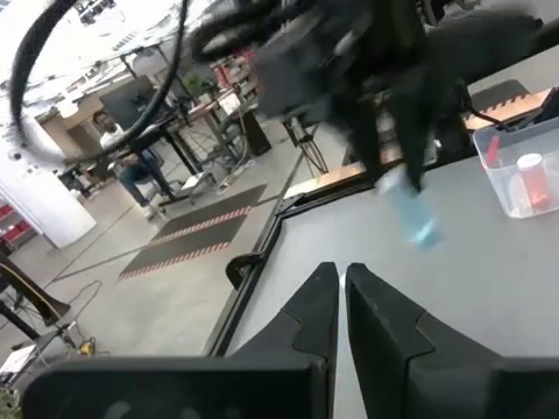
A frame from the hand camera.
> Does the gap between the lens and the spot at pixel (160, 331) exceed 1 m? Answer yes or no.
Yes.
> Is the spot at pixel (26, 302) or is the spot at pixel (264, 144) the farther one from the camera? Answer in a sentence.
Of the two, the spot at pixel (26, 302) and the spot at pixel (264, 144), the farther is the spot at pixel (264, 144).
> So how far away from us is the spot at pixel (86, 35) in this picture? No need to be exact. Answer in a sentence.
In this image, the depth of the spot at pixel (86, 35) is roughly 4.3 m.
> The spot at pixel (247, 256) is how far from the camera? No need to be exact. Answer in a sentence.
From the viewpoint of this photo, the spot at pixel (247, 256) is 0.7 m away.
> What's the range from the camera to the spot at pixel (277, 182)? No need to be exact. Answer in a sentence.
From the viewpoint of this photo, the spot at pixel (277, 182) is 3.6 m away.
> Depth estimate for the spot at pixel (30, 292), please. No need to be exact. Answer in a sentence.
Seen from the camera, the spot at pixel (30, 292) lies at a depth of 3.1 m.
